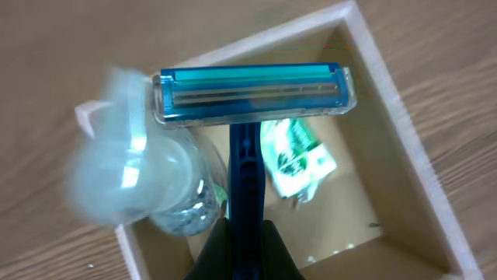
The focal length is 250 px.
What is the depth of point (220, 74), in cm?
6.6
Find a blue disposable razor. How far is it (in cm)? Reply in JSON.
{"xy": [237, 96], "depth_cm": 6.7}
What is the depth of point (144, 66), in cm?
26.2
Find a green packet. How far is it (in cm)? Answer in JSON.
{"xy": [299, 160], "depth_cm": 22.0}
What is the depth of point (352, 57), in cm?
17.1
